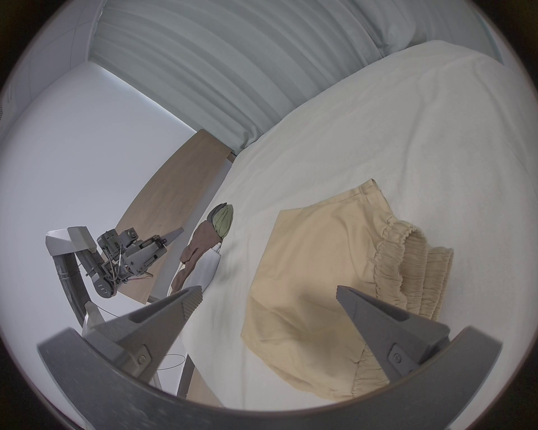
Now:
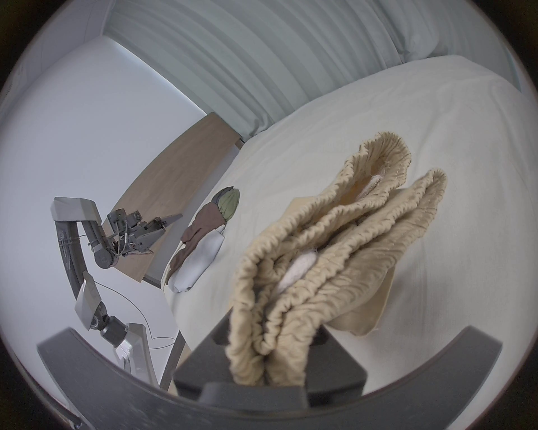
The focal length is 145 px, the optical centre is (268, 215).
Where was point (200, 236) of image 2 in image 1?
[198, 256]
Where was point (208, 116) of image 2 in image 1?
[198, 133]
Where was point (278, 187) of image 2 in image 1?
[269, 201]
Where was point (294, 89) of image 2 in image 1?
[279, 97]
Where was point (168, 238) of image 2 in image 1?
[169, 257]
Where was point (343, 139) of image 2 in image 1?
[329, 144]
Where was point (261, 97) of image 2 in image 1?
[248, 109]
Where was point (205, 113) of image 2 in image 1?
[195, 131]
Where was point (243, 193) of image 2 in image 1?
[236, 209]
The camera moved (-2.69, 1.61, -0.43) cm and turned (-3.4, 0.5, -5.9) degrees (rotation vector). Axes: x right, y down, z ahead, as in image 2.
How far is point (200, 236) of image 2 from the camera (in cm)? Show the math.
In image 1: (198, 256)
Lens distortion: too large to triangulate
Estimated depth ~ 51.8 cm
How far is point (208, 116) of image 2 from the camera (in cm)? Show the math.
In image 1: (198, 133)
Lens distortion: too large to triangulate
Estimated depth ~ 115.1 cm
